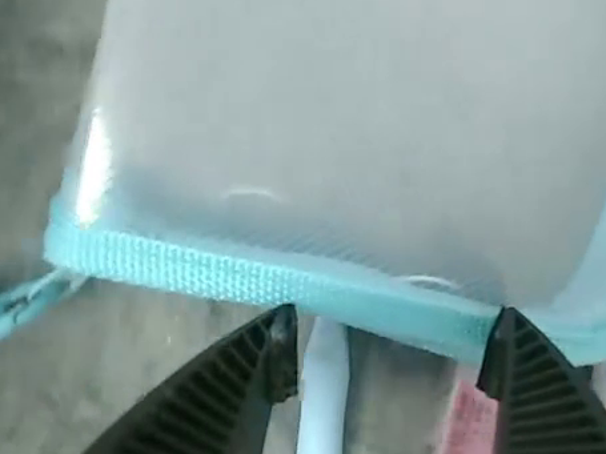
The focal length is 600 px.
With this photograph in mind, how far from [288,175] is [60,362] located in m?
0.069

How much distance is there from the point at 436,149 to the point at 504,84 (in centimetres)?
2.1

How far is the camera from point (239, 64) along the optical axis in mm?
133

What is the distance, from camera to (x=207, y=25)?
0.133 meters

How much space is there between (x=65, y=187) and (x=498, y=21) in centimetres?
10.2

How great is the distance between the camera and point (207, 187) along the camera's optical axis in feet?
0.445

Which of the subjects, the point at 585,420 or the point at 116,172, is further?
the point at 116,172

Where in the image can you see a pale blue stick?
(316, 442)

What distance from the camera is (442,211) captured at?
137mm

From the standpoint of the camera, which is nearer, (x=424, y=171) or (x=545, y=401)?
(x=545, y=401)

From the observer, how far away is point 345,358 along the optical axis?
0.142 m

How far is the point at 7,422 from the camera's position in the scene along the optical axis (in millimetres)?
148

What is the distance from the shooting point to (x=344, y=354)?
14.2cm

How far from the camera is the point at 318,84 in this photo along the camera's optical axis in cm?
13.3

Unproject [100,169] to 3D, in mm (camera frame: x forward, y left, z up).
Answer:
(136, 44, 13)

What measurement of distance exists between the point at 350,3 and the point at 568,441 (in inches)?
3.78

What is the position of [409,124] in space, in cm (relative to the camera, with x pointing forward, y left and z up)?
(13.4, -2.4, 2.3)
